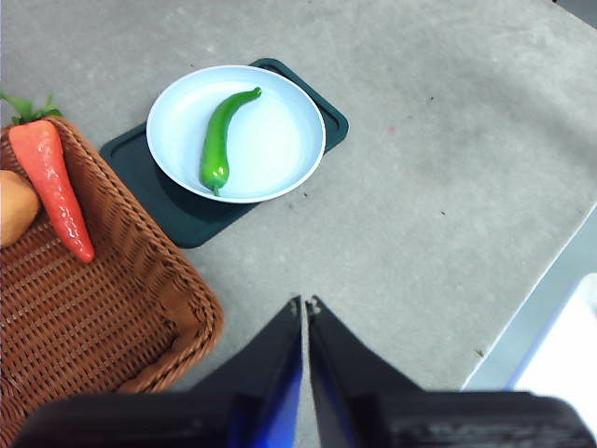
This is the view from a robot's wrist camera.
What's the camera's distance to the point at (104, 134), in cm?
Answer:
49.0 centimetres
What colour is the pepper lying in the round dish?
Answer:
The pepper in the dish is green.
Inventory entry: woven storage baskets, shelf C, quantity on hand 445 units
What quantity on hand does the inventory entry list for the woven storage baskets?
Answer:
445 units
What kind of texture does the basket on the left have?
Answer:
The basket has a woven, wicker-like texture.
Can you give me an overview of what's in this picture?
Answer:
A wrist or hand-held camera looks down on a grey surface, with its dark gripper blurred at the bottom edge. A round dish holding a curved pepper sits on a dark tray near the top. On the left, a basket holds a long pointed vegetable with a leafy top and part of a rounded item.
